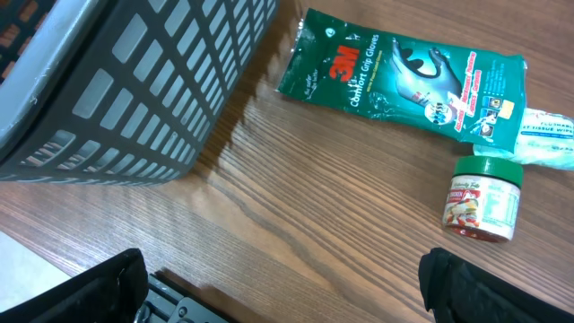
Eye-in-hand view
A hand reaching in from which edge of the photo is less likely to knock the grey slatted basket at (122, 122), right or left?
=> right
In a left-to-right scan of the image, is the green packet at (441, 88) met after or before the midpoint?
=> after
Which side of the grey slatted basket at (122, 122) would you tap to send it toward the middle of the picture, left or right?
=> left
